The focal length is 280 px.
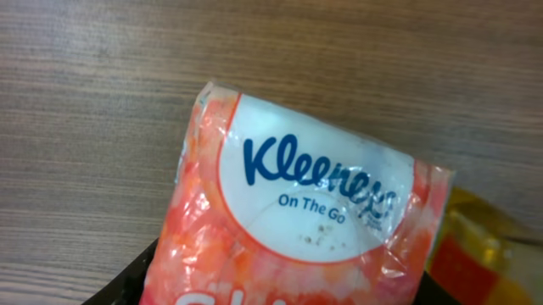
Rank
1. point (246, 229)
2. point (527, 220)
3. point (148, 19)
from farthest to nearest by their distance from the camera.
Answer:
point (527, 220) → point (148, 19) → point (246, 229)

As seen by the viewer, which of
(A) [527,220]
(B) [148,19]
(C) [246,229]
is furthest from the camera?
(A) [527,220]

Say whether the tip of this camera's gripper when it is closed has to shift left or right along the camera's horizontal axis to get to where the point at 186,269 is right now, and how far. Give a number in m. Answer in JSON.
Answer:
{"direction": "left", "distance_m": 0.018}

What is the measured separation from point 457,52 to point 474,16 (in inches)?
0.88

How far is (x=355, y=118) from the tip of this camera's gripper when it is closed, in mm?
109

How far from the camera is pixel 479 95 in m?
0.172

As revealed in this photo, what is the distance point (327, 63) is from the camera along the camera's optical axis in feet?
0.551

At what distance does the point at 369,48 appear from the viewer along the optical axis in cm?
16.7

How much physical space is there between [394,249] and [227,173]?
41 mm

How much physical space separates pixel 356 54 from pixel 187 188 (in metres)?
0.143

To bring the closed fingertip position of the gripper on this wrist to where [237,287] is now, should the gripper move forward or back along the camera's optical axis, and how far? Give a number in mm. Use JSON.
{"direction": "back", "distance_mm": 36}

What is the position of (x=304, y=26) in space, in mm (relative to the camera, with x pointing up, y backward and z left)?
(76, -165, -19)

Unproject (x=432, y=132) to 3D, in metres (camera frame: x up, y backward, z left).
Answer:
(0.013, -0.175, -0.102)

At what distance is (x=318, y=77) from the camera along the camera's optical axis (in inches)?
6.66

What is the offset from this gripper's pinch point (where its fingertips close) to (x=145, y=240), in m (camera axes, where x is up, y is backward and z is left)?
(-0.025, -0.089, 0.085)

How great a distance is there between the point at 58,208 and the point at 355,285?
0.657ft

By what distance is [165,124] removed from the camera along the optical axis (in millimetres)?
172

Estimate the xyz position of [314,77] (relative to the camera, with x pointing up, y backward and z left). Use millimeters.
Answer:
(46, -169, -26)

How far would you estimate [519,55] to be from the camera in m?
0.169

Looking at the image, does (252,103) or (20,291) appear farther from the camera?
(20,291)

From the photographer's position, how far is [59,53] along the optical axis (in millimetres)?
166

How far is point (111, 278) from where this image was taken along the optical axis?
0.617 ft

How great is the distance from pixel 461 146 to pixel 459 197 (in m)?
0.035

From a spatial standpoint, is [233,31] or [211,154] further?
[233,31]

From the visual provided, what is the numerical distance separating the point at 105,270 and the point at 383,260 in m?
0.197

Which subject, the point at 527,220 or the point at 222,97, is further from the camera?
the point at 527,220

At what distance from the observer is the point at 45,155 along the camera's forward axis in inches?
6.88
